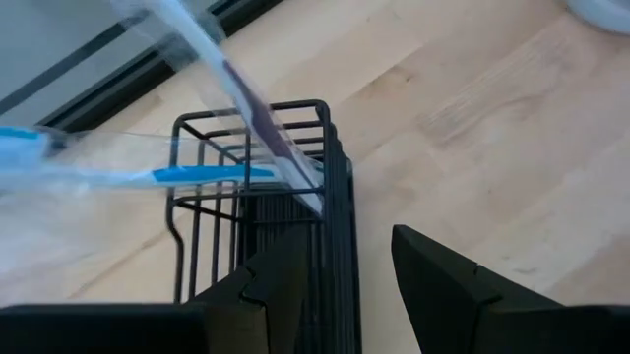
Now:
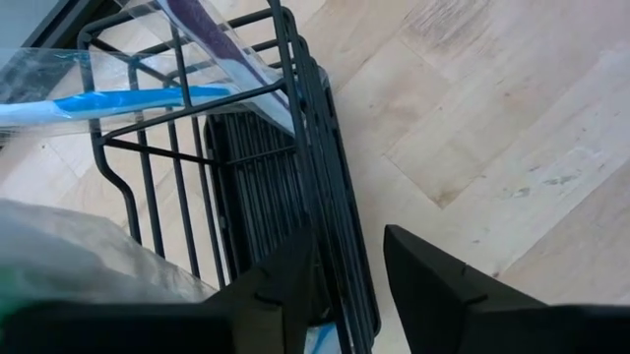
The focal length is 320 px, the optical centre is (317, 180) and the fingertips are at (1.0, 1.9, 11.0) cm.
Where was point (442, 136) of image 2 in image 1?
[434, 215]
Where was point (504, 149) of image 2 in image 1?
[483, 236]
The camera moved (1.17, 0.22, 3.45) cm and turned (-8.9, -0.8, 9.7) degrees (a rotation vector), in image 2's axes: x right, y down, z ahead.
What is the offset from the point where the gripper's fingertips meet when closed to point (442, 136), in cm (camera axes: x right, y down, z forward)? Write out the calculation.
Same point in image 1: (434, 215)
Lens distortion: small
Without the rotation = (434, 215) rotated by (8.9, 0.8, -9.7) degrees = (439, 145)
Disparity in y = 145 - 136 = 9 px, too small to triangulate
Estimated depth ≈ 17.6 cm
Right of the camera = (x - centre x) × depth / focal length = (442 - 317) × 17.6 / 320 = 6.9 cm
Down from the camera = (y - centre y) × depth / focal length = (136 - 180) × 17.6 / 320 = -2.4 cm
From the fingertips = (right, down, depth) - fingertips = (6.9, -2.4, 17.6) - (1.0, 1.9, 11.0) = (5.9, -4.3, 6.6) cm
Would the fingertips close on that exact spot? no
